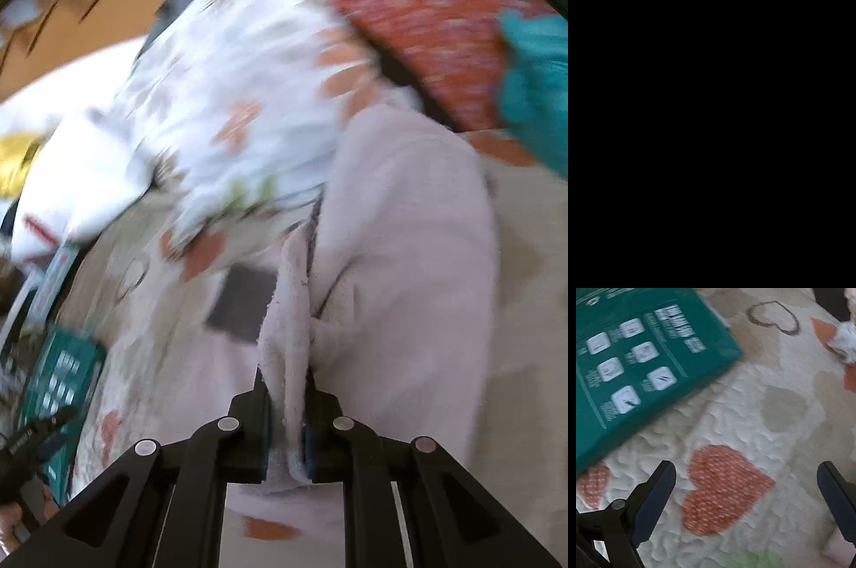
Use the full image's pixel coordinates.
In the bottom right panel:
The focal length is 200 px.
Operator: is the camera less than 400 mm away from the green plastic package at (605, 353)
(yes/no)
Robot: yes
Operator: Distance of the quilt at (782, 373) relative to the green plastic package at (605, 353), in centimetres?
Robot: Roughly 22.2 cm.
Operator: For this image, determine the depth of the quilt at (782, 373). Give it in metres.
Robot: Its depth is about 0.255 m.
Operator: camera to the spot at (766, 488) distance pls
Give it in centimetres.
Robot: It's 17.7 cm away.
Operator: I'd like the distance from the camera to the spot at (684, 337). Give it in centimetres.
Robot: I'd estimate 19.1 cm.
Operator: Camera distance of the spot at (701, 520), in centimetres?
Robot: Around 16.6 cm.
